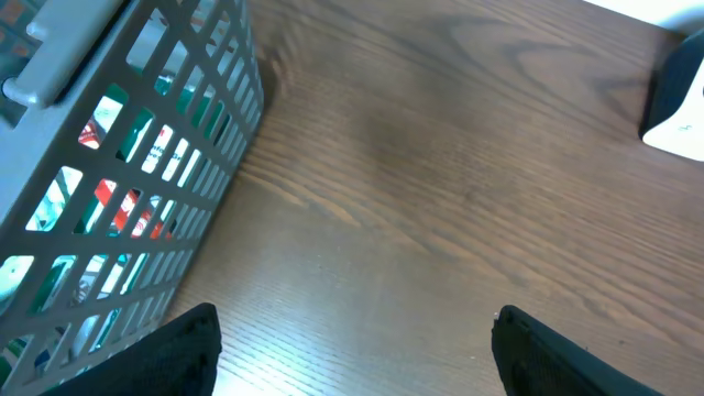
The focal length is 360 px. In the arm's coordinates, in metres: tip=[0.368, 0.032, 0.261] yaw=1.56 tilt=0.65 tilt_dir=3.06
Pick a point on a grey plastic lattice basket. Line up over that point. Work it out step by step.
Grey plastic lattice basket: pixel (121, 157)
Going straight down, the gripper lands at: (338, 283)
Error right in the image: about -0.106 m
Error up in the image: about 0.065 m
Image right, in the arm's axes = (cos(yaw), sin(yaw)) = (cos(1.56), sin(1.56)) = (0.011, 1.000)
Image up, in the arm's axes = (-sin(yaw), cos(yaw)) = (-1.000, 0.011)
Move = error right * image right + error up * image up = -0.106 * (0.011, 1.000) + 0.065 * (-1.000, 0.011) = (-0.066, -0.105) m
Goal = tip + move = (0.368, 0.032) + (-0.066, -0.105) = (0.302, -0.073) m
Length of the move = sqrt((-0.066)^2 + (-0.105)^2) = 0.124 m
Lined up before the move (within 0.02 m)? 0.124 >= 0.02, so no
